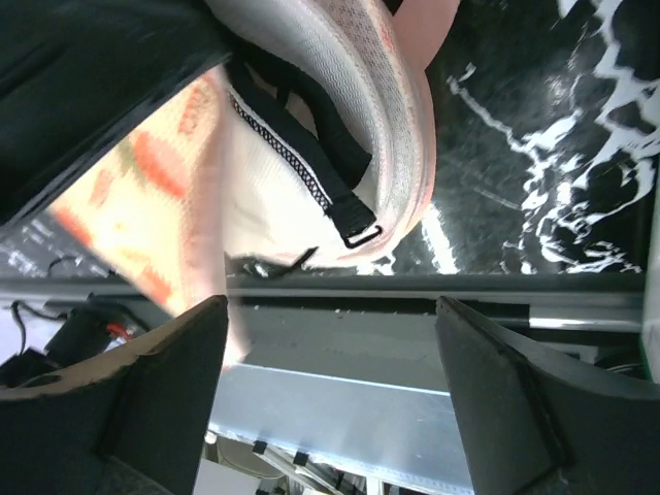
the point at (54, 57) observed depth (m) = 0.098
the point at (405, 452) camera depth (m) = 0.560
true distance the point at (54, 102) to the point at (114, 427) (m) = 0.080
